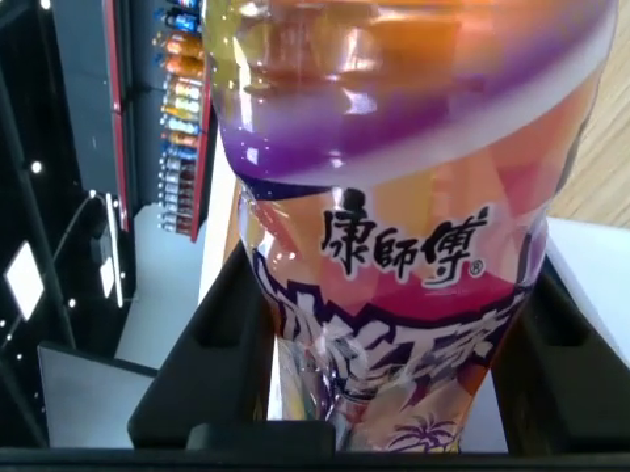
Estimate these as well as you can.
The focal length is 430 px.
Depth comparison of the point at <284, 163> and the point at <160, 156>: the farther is the point at <160, 156>.
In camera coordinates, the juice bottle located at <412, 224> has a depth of 64 mm.
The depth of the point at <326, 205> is 65 mm.
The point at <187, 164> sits 2094 mm from the camera.
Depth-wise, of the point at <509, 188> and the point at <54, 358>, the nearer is the point at <509, 188>.
